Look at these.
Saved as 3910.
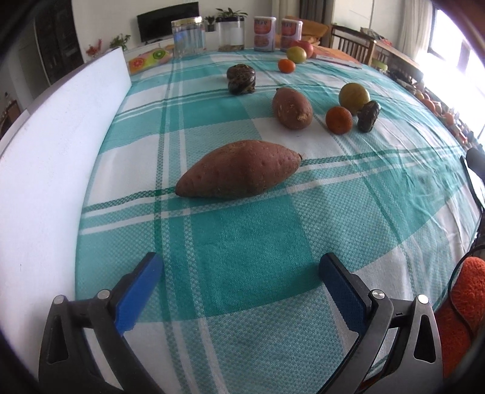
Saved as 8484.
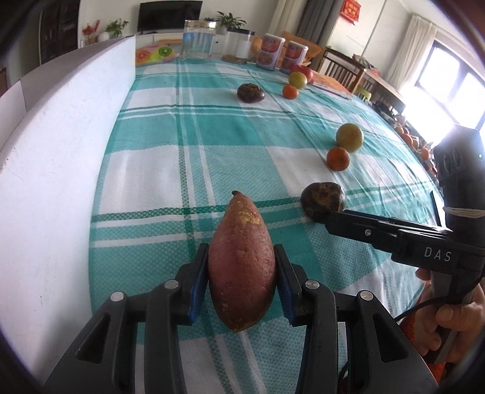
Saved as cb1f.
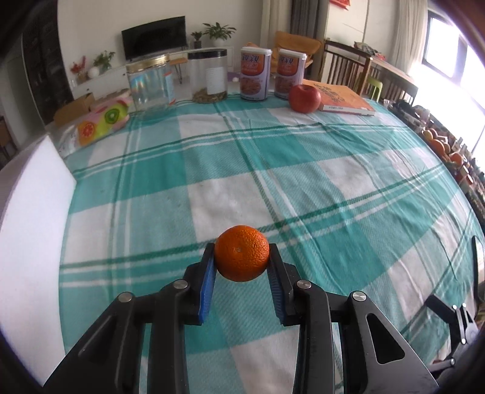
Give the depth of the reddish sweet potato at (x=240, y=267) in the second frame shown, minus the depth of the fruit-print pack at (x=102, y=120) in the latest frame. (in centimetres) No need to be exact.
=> -18 centimetres
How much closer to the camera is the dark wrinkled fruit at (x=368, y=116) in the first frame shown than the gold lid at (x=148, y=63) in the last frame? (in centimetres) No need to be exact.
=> 7 centimetres
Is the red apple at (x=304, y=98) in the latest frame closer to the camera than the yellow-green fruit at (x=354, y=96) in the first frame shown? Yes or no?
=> no
